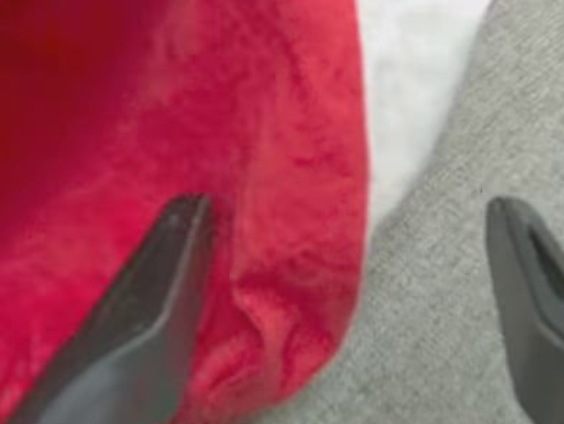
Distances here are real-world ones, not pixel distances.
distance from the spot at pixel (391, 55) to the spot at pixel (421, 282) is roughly 0.057 metres
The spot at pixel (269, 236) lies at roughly 0.094 metres from the camera.
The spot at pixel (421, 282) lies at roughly 0.130 metres from the camera.
